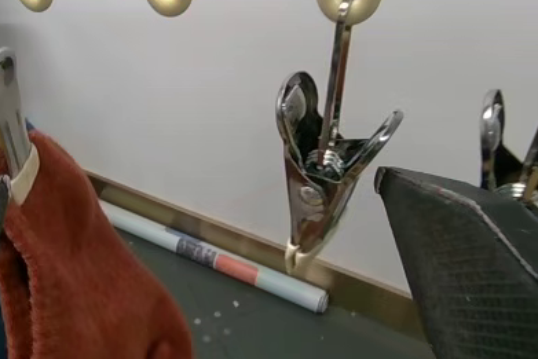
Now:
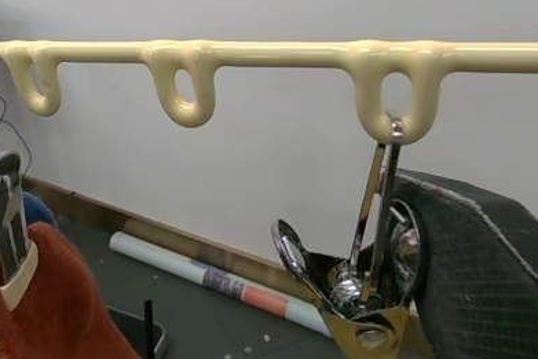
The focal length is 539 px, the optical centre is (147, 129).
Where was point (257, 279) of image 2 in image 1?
[230, 248]
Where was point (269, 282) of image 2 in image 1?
[240, 251]
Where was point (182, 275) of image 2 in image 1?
[156, 242]
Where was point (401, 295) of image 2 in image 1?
moved
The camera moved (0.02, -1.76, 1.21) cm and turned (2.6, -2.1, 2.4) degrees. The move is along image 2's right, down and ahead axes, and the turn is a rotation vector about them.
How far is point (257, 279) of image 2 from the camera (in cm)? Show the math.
Match in image 1: (230, 248)
Lens distortion: small
With the camera's turn undone = (230, 248) rotated by (-2.6, 2.1, -2.4) degrees = (257, 271)
Parallax in y = 271 - 279 = -8 px, too small to triangulate
Depth ≈ 117.0 cm
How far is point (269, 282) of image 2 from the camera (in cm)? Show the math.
Match in image 1: (240, 251)
Lens distortion: small
With the camera's turn undone = (240, 251) rotated by (-2.6, 2.1, -2.4) degrees = (267, 273)
Parallax in y = 273 - 282 = -9 px, too small to triangulate
Depth ≈ 115.6 cm
